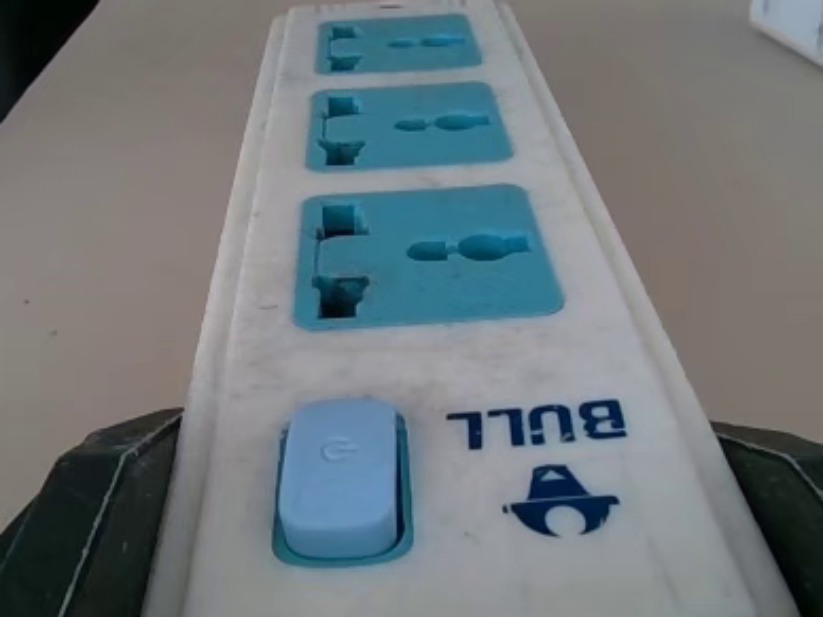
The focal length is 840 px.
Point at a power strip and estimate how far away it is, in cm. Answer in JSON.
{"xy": [467, 567], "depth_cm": 7.2}
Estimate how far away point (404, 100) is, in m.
0.149
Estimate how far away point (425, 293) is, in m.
0.103
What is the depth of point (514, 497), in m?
0.078
